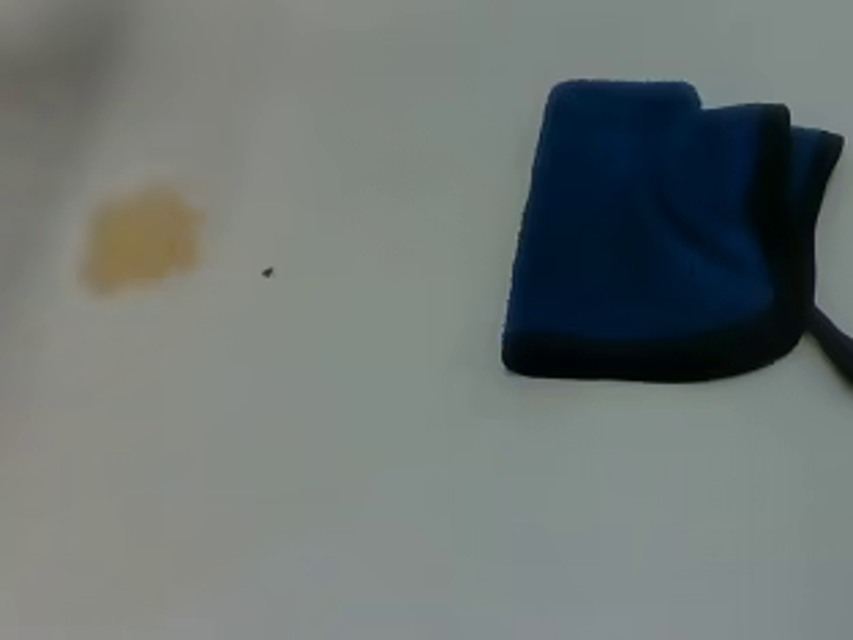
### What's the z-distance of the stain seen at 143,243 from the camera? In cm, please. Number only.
59.9

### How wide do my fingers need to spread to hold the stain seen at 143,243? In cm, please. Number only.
4.6

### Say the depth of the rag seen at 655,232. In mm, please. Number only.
577

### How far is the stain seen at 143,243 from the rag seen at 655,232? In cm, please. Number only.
18.6

